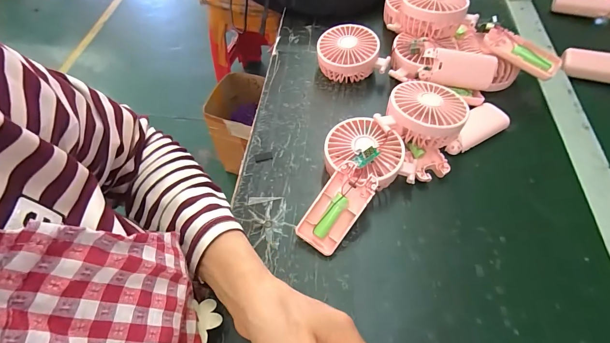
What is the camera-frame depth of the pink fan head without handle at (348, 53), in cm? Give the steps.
Edge pixels: (316, 56), (390, 56)
Actual size across the view ≈ 11.0 cm
Size in the image = 390 − 316 = 74 px
Focal length ≈ 310 px
Depth = focal length × actual size ÷ size in the image = 310 × 11.0 ÷ 74 = 46.1 cm
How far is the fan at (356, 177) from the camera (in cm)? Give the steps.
Edge pixels: (391, 118), (295, 233)
Actual size across the view ≈ 16.5 cm
Size in the image = √((391 − 295)² + (233 − 118)²) = 150 px
Depth = focal length × actual size ÷ size in the image = 310 × 16.5 ÷ 150 = 34.1 cm
